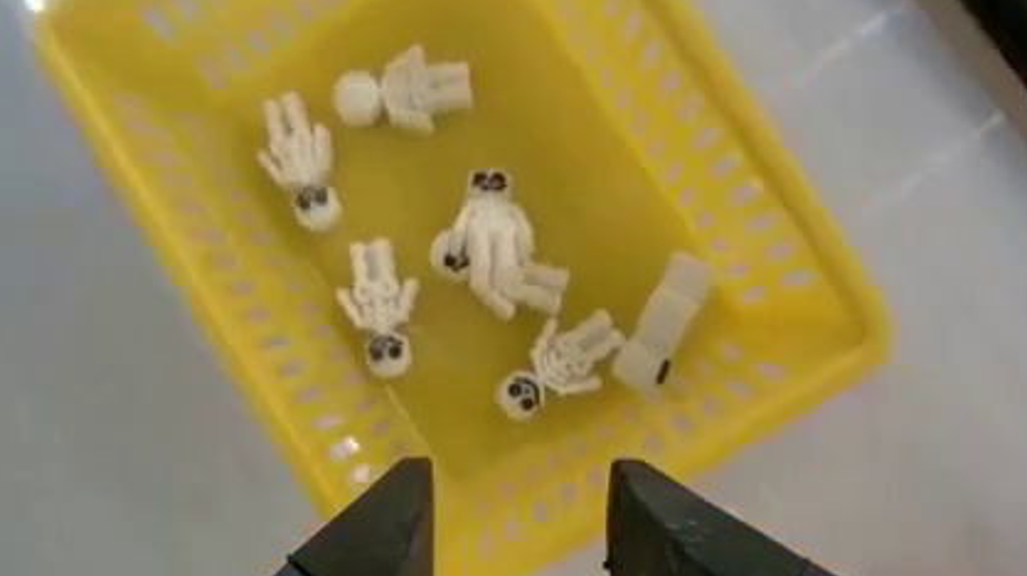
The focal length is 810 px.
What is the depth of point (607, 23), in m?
0.175
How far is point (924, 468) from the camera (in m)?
0.203
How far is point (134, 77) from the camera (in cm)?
18.0
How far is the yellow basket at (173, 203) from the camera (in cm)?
15.7
